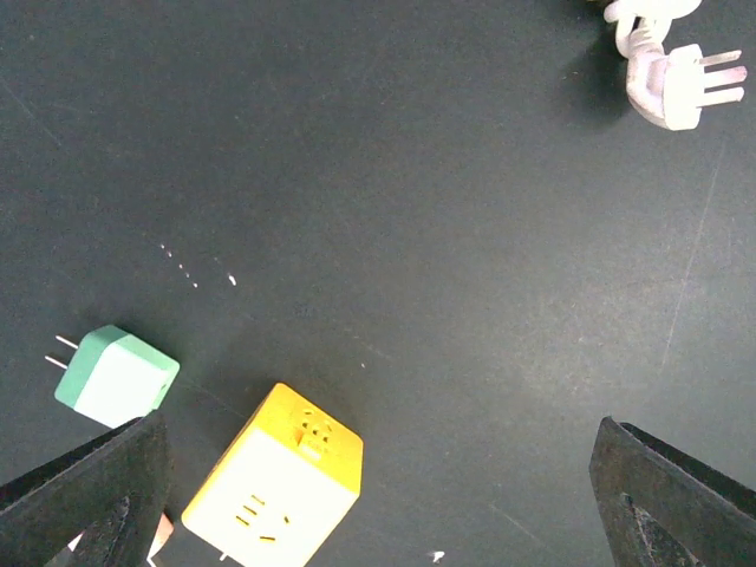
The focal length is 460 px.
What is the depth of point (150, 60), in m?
0.236
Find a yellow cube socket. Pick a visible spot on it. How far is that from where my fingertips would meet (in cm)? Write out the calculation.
Where the fingertips would meet: at (382, 447), depth ≈ 9.6 cm
Yellow cube socket: at (281, 487), depth ≈ 20.3 cm
Ahead = object depth - fingertip depth = 20.3 - 9.6 = 10.7 cm
Right of the fingertips ≈ -4.4 cm
Down from the fingertips ≈ 5.5 cm
Distance = √(ahead² + right² + down²) = √(10.7² + (-4.4)² + 5.5²) = 12.8 cm
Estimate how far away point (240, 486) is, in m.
0.203
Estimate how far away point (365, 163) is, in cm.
24.3
